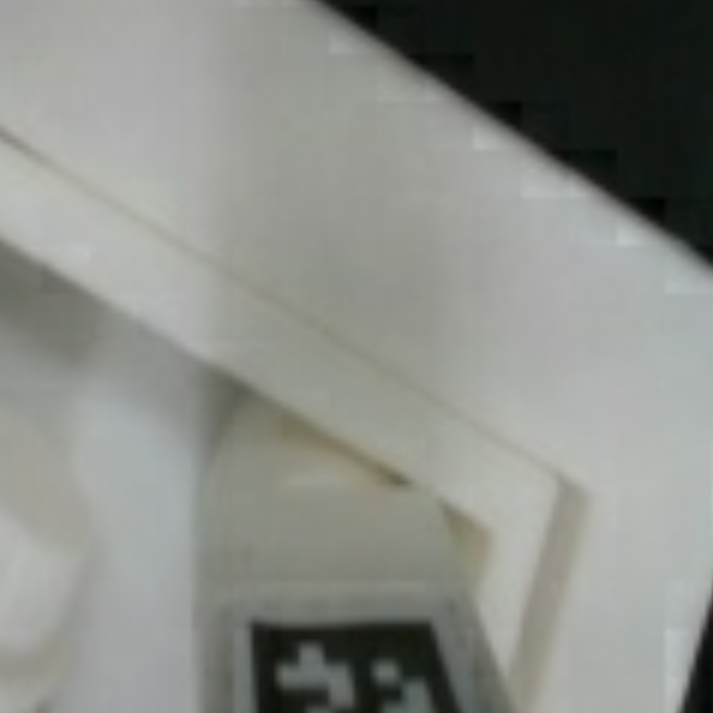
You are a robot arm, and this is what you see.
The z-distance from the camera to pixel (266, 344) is 121 mm.
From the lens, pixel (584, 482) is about 130 mm away.
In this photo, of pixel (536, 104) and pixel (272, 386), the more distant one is pixel (536, 104).
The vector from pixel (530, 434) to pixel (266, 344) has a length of 36 mm.
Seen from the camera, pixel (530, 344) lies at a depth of 126 mm.
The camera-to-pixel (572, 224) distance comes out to 125 mm.
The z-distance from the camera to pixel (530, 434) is 128 mm.
